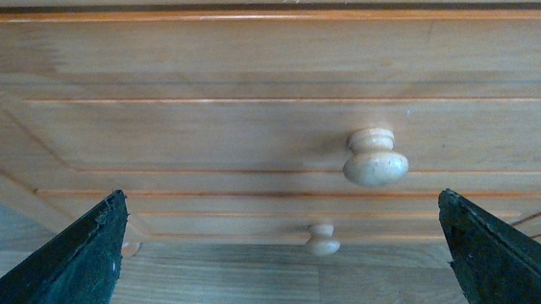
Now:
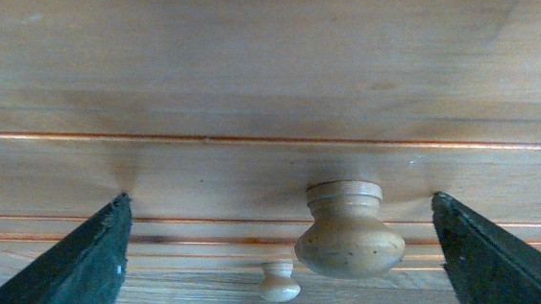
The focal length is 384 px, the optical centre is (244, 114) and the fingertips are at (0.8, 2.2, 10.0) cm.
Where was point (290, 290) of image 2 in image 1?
[332, 244]
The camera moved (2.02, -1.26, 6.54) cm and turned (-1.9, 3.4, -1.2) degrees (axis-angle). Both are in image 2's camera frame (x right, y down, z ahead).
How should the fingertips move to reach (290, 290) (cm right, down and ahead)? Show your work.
Same point in image 1: (332, 244)
Lens distortion: small
Without the rotation = (332, 244) rotated by (1.9, -3.4, 1.2) degrees = (305, 230)
Disparity in y = 230 - 290 = -60 px
Pixels from centre = 230 - 114 = 116 px
Depth = (focal length × move down - pixels from centre × move ahead) / disparity = (384 × (-1.26) - 116 × 6.54) / (-60) = (-483.84 - 758.64) / (-60) = -1242.48 / (-60) = 20.7 cm
Right of the camera = (x - centre x) × depth / focal length = (290 - 244) × 20.7 / 384 = 2.5 cm
Down from the camera = (y - centre y) × depth / focal length = (290 - 114) × 20.7 / 384 = 9.5 cm
Offset = (right, down, depth) - fingertips = (2.5, 9.5, 20.7) - (0.8, 2.2, 10.0) = (1.7, 7.3, 10.7) cm
Is that point where the fingertips would close? no
